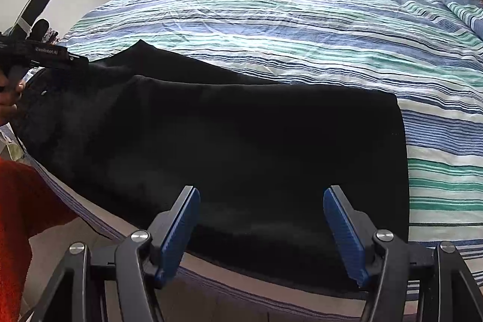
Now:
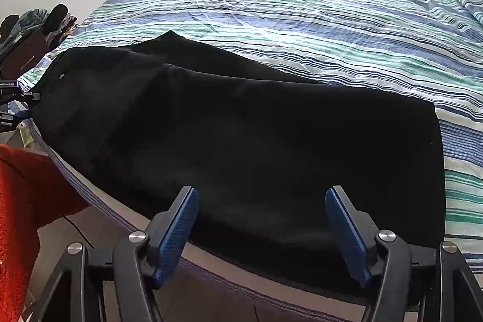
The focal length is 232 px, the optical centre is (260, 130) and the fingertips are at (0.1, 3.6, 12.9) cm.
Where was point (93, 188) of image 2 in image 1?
[78, 197]
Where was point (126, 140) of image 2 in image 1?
[106, 149]
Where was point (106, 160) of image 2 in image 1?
[88, 168]
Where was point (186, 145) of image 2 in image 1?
[159, 149]
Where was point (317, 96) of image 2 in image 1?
[280, 96]
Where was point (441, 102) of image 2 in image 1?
[407, 93]
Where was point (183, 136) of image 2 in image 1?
[157, 141]
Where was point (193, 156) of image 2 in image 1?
[167, 159]
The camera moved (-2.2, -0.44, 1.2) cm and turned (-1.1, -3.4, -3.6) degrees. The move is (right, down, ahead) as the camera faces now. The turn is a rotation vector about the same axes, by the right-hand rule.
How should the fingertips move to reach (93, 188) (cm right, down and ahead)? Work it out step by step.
Match in image 1: (78, 197)
Lens distortion: too large to triangulate
Depth by eye ~ 19.5 cm
Right of the camera ~ -17.8 cm
Down from the camera ~ 6.3 cm
From the fingertips = (right, down, depth) - fingertips = (-17.8, 6.3, 19.5) - (0.1, 3.6, 12.9) = (-17.9, 2.7, 6.6) cm
Between the fingers? no
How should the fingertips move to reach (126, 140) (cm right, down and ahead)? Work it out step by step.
Match in image 1: (106, 149)
Lens distortion: too large to triangulate
Depth by eye ~ 19.8 cm
Right of the camera ~ -13.0 cm
Down from the camera ~ 1.1 cm
From the fingertips = (right, down, depth) - fingertips = (-13.0, 1.1, 19.8) - (0.1, 3.6, 12.9) = (-13.1, -2.5, 6.9) cm
Between the fingers? no
